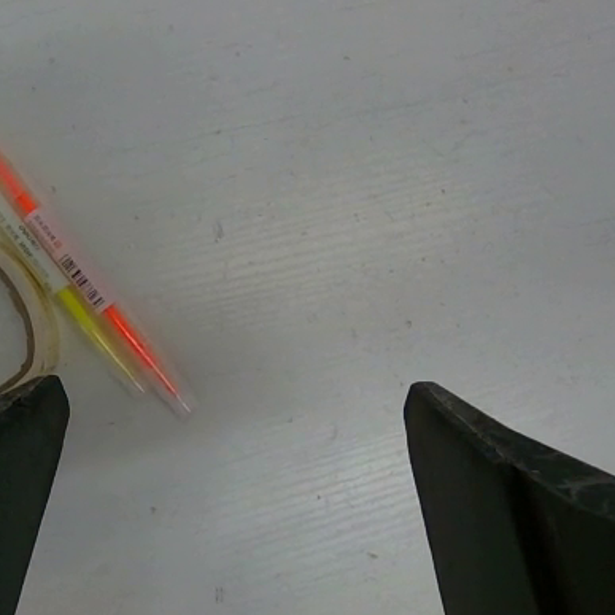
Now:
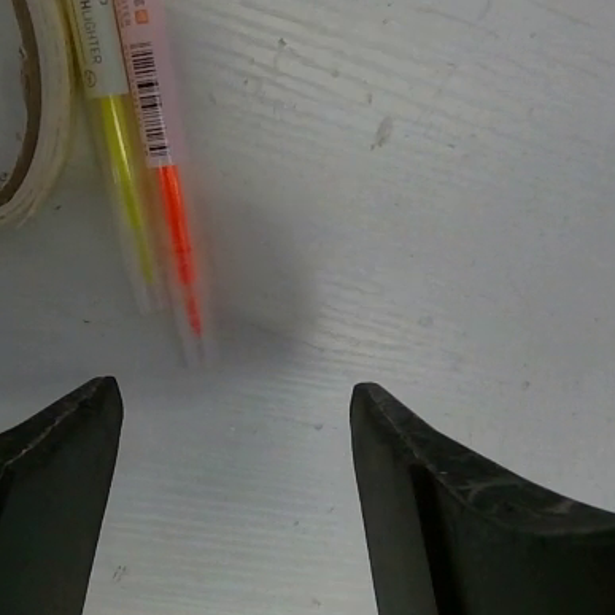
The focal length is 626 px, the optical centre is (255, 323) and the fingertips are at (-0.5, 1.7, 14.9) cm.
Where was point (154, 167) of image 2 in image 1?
[101, 312]
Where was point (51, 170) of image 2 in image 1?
[45, 339]
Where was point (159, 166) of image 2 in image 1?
[103, 310]
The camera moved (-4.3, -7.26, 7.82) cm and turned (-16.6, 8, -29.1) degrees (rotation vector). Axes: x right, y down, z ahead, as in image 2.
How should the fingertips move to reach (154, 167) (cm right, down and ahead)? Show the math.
In image 1: (101, 312)
Lens distortion: small
With the camera's turn undone = (101, 312) rotated by (16.6, -8, 29.1) degrees = (70, 19)
Parallax in y = 19 - 167 = -148 px
Pixels from centre = 19 - 323 = -304 px
Depth = (focal length * move down - pixels from centre * move ahead) / parallax = (626 * (-7.26) - (-304) * 7.82) / (-148) = (-4544.76 - (-2377.28)) / (-148) = -2167.48 / (-148) = 14.6 cm
Right of the camera = (x - centre x) * depth / focal length = (154 - 255) * 14.6 / 626 = -2.4 cm
Down from the camera = (y - centre y) * depth / focal length = (167 - 323) * 14.6 / 626 = -3.6 cm
Offset = (right, down, depth) - fingertips = (-2.4, -3.6, 14.6) - (-0.5, 1.7, 14.9) = (-1.9, -5.3, -0.3) cm
Between the fingers? no
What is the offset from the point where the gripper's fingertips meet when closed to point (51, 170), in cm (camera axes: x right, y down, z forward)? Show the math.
In image 1: (45, 339)
Lens distortion: small
With the camera's turn undone = (45, 339) rotated by (16.6, -8, 29.1) degrees = (-1, 13)
Parallax in y = 13 - 170 = -157 px
Pixels from centre = 13 - 323 = -310 px
Depth = (focal length * move down - pixels from centre * move ahead) / parallax = (626 * (-7.26) - (-310) * 7.82) / (-157) = (-4544.76 - (-2424.2)) / (-157) = -2120.56 / (-157) = 13.5 cm
Right of the camera = (x - centre x) * depth / focal length = (51 - 255) * 13.5 / 626 = -4.4 cm
Down from the camera = (y - centre y) * depth / focal length = (170 - 323) * 13.5 / 626 = -3.3 cm
Offset = (right, down, depth) - fingertips = (-4.4, -3.3, 13.5) - (-0.5, 1.7, 14.9) = (-3.9, -5.0, -1.4) cm
Between the fingers? no
